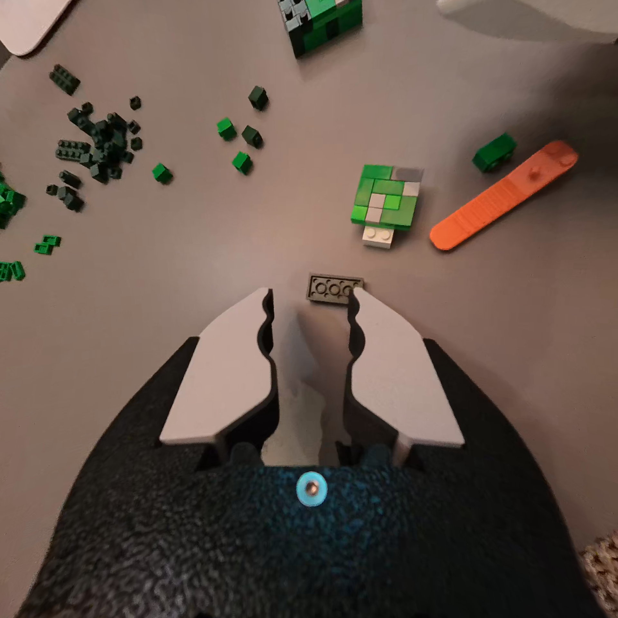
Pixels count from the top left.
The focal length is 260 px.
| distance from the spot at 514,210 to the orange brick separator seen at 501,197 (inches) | 0.5 |
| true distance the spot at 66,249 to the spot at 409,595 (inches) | 11.6 |
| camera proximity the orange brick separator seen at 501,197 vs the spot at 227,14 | orange brick separator seen at 501,197 |
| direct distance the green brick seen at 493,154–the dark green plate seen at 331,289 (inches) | 4.3 |
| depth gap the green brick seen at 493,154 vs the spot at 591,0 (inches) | 2.4 |
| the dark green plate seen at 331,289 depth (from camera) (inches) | 6.1 |
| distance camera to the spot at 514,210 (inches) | 5.5 |
